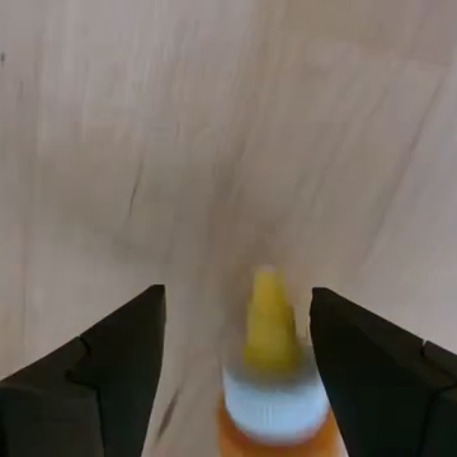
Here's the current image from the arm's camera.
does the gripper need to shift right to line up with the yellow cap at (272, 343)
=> yes
